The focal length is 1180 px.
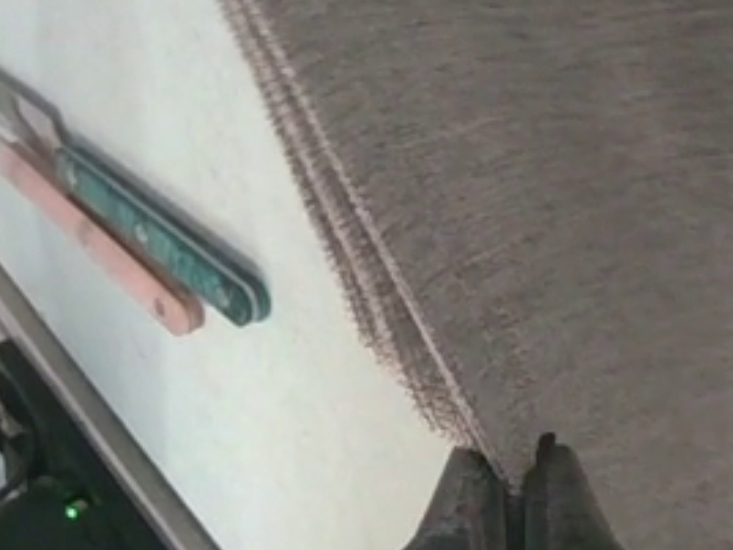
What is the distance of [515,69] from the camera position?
0.151m

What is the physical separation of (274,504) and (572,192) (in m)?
0.229

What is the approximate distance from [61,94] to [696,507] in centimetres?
29.4

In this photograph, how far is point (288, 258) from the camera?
309mm

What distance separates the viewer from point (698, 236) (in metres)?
0.163

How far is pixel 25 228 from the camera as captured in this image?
47.2cm

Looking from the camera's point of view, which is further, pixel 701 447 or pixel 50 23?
pixel 50 23

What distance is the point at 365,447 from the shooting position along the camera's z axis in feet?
1.000

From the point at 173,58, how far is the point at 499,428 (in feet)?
0.722

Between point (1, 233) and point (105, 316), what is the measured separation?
94mm

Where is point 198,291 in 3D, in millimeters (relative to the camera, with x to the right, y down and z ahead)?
(-46, 5, 344)

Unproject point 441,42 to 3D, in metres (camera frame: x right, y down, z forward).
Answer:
(0.010, -0.028, 0.146)

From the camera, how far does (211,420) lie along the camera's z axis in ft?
1.257

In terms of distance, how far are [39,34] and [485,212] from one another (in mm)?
289

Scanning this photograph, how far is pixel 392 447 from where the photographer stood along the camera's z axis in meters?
0.294

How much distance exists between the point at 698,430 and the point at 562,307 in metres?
0.031

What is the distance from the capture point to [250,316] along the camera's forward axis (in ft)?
1.066

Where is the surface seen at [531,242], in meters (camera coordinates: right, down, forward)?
(0.022, -0.004, 0.152)

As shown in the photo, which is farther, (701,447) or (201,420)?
(201,420)

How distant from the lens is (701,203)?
0.163 m

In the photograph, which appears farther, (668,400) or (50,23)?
(50,23)
